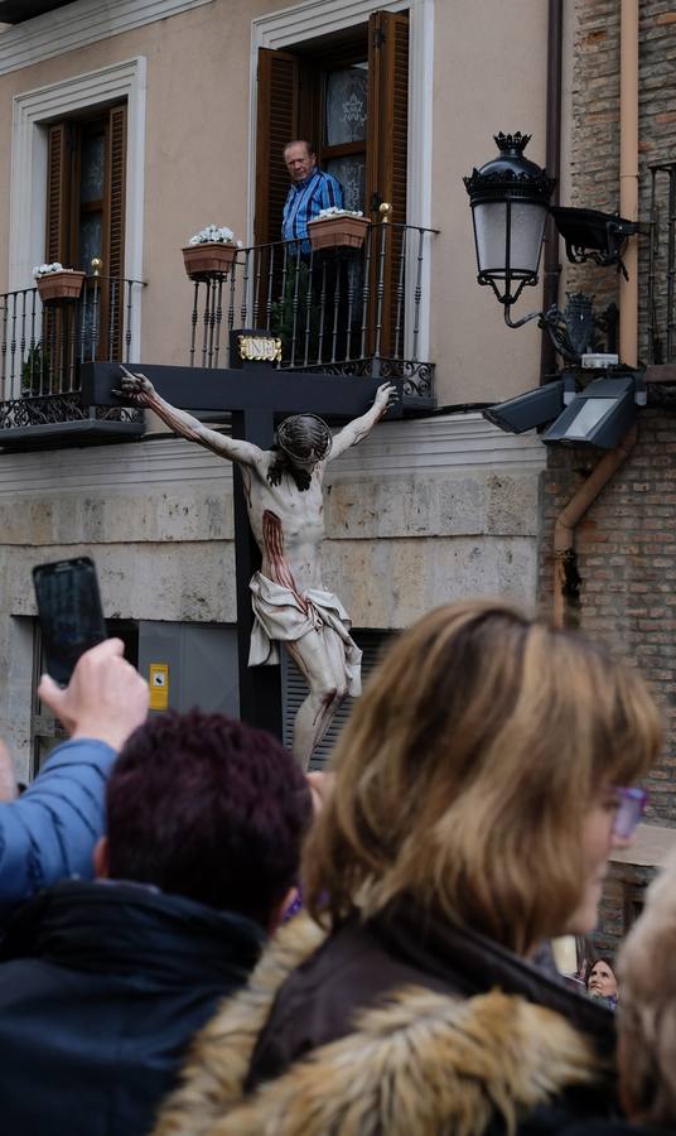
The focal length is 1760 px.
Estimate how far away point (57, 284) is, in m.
12.95
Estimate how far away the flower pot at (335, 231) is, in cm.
1093.0
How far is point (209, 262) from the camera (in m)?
11.59
